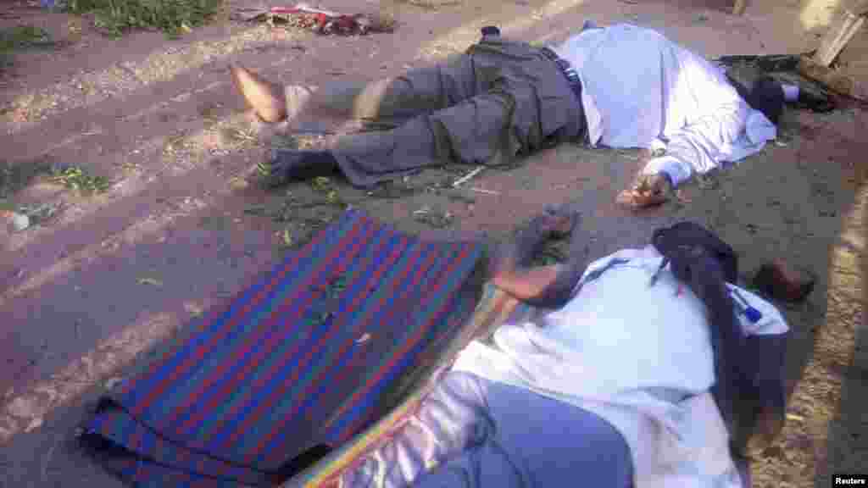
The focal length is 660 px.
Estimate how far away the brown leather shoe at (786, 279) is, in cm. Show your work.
Edges: (757, 270), (808, 296)
True size parallel to the image plane ≈ 25.0 cm
Apparent size = √((808 - 757)² + (296 - 270)²) = 57 px
Depth = focal length · true size / apparent size = 660 · 25.0 / 57 = 289.5 cm
